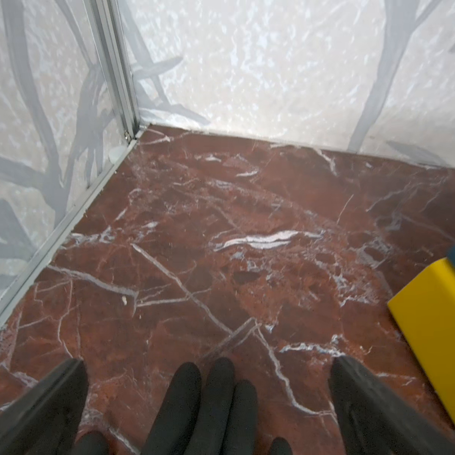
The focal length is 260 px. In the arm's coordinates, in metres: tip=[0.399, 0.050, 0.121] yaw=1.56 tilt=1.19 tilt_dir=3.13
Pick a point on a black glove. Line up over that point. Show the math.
Black glove: at (200, 397)
Where the gripper would land: (208, 413)
Offset right in the image ≈ -0.005 m
Offset up in the image ≈ 0.010 m
Image right, in the arm's axes = (cos(yaw), sin(yaw)) = (cos(1.56), sin(1.56)) = (0.011, 1.000)
Image up, in the arm's axes = (-sin(yaw), cos(yaw)) = (-1.000, 0.011)
Move = offset right × image right + offset up × image up = -0.005 × (0.011, 1.000) + 0.010 × (-1.000, 0.011) = (-0.010, -0.005) m
Target = tip + move = (0.399, 0.050) + (-0.010, -0.005) = (0.389, 0.045) m
Distance to move = √((-0.010)² + (-0.005)²) = 0.011 m
Lined up already (within 0.02 m)? 0.011 < 0.02, so yes
